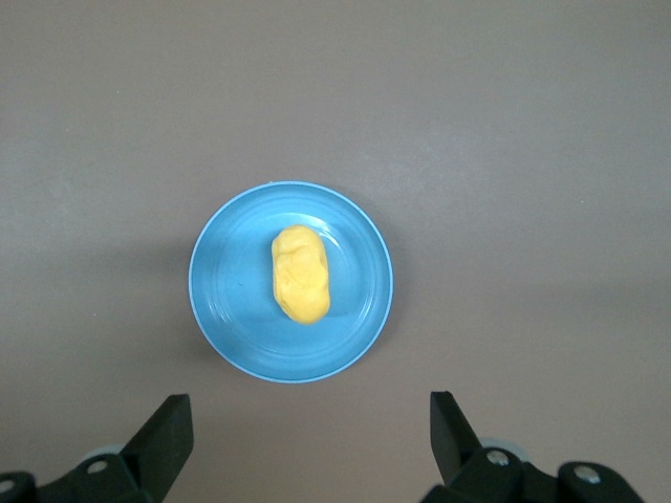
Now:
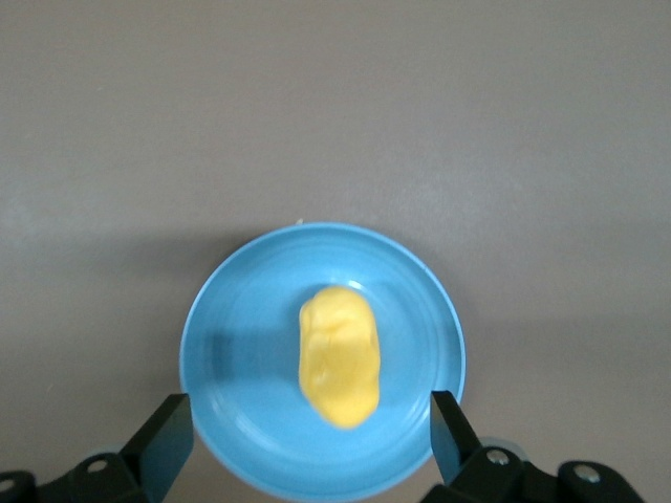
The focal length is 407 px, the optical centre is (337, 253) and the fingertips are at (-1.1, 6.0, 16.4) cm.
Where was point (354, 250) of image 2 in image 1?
[311, 201]
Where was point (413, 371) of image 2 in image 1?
[358, 289]
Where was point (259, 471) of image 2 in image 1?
[250, 364]
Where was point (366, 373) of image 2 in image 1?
[318, 282]
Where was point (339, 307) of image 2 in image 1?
[297, 237]
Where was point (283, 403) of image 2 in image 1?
[265, 316]
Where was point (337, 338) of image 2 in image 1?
[296, 258]
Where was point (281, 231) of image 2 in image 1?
[256, 188]
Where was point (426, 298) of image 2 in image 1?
[365, 235]
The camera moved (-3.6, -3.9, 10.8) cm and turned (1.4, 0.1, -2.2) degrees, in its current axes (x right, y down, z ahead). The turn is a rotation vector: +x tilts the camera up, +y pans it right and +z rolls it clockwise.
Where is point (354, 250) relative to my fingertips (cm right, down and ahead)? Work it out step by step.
Same point in image 1: (311, 201)
Lens distortion: small
With the camera's turn undone = (311, 201) rotated by (-1.4, -0.1, 2.2) degrees = (312, 210)
Shift in x = 312 - 354 = -42 px
Pixels from centre = 312 - 337 = -25 px
Depth = (focal length * move right - pixels from centre * move ahead) / shift = (407 * (-3.6) - (-25) * 10.8) / (-42) = (-1465.2 - (-270)) / (-42) = -1195.2 / (-42) = 28.5 cm
Right of the camera = (x - centre x) * depth / focal length = (354 - 337) * 28.5 / 407 = 1.2 cm
Down from the camera = (y - centre y) * depth / focal length = (250 - 253) * 28.5 / 407 = -0.2 cm
From the fingertips = (right, down, depth) - fingertips = (1.2, -0.2, 28.5) - (-1.1, 6.0, 16.4) = (2.3, -6.2, 12.1) cm
Between the fingers? no
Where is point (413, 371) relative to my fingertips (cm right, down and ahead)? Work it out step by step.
Same point in image 1: (358, 289)
Lens distortion: small
With the camera's turn undone = (358, 289) rotated by (-1.4, -0.1, 2.2) degrees = (356, 300)
Shift in y = 300 - 371 = -71 px
Pixels from centre = 300 - 253 = 47 px
Depth = (focal length * move down - pixels from centre * move ahead) / shift = (407 * (-3.9) - 47 * 10.8) / (-71) = (-1587.3 - 507.6) / (-71) = -2094.9 / (-71) = 29.5 cm
Right of the camera = (x - centre x) * depth / focal length = (413 - 337) * 29.5 / 407 = 5.5 cm
Down from the camera = (y - centre y) * depth / focal length = (371 - 253) * 29.5 / 407 = 8.6 cm
From the fingertips = (right, down, depth) - fingertips = (5.5, 8.6, 29.5) - (-1.1, 6.0, 16.4) = (6.6, 2.6, 13.1) cm
Between the fingers? no
